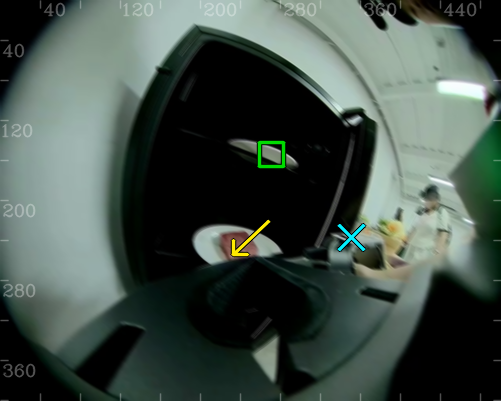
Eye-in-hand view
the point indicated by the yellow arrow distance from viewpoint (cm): 21.9
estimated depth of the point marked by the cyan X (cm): 14.2
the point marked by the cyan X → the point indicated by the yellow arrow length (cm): 20.8
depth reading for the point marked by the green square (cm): 19.6
